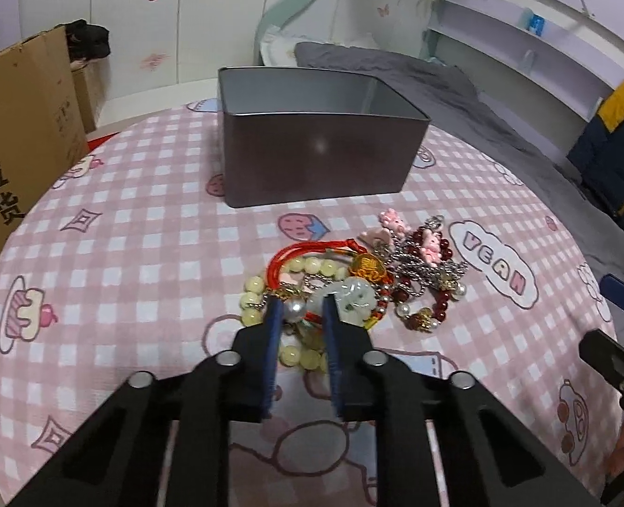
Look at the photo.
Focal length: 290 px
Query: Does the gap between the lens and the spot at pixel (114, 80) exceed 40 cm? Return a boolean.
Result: true
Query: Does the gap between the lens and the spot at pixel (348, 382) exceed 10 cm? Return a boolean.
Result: false
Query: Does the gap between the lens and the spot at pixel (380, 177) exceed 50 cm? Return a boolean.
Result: false
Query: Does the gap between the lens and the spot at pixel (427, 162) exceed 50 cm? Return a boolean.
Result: false
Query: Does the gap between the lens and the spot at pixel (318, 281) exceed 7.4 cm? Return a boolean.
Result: true
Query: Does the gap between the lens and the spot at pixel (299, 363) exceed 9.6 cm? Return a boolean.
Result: true
